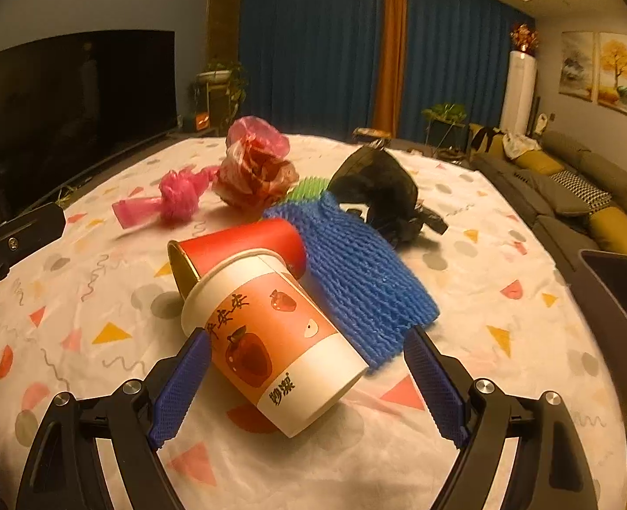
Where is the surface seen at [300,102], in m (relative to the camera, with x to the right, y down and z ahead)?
(-0.148, -1.831, 2.913)

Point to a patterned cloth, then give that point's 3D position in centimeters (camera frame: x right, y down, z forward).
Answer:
[88, 281], at (-22.1, 2.5, 19.9)

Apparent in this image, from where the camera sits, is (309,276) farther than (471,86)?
No

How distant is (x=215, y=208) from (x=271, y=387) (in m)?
0.261

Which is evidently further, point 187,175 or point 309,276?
point 187,175

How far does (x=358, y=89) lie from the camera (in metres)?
2.707

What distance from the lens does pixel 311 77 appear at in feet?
8.895

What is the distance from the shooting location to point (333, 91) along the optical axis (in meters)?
2.774

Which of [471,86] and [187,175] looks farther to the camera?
[471,86]

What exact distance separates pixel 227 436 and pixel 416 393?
0.373 ft

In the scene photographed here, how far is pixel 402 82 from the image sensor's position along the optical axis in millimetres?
2554

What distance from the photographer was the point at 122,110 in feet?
3.922

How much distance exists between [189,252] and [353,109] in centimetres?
325.3

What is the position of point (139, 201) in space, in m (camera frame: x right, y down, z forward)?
(-0.192, -0.060, 0.252)

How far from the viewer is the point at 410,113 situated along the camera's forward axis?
274.8 centimetres

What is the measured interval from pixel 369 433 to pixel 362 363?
0.170ft

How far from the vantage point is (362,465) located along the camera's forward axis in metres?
0.109

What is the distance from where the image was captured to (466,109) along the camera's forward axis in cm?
254.3
